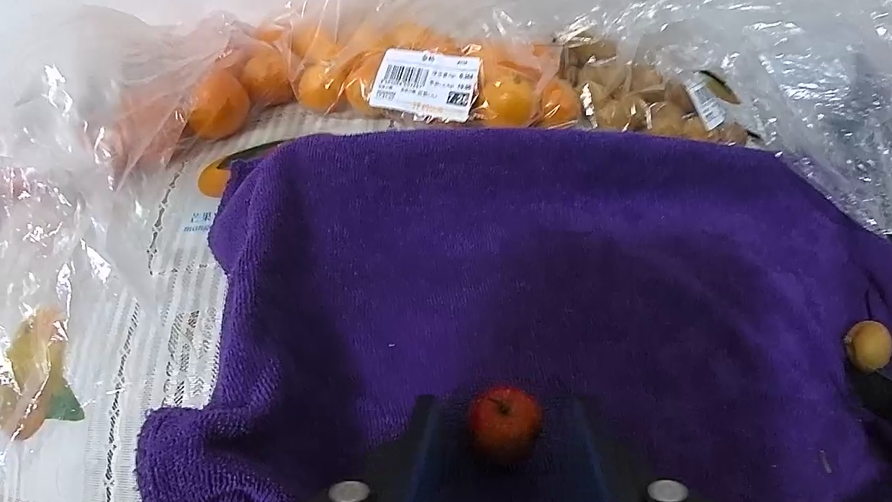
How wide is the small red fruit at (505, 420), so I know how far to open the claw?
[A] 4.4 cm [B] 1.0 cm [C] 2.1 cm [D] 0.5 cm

C

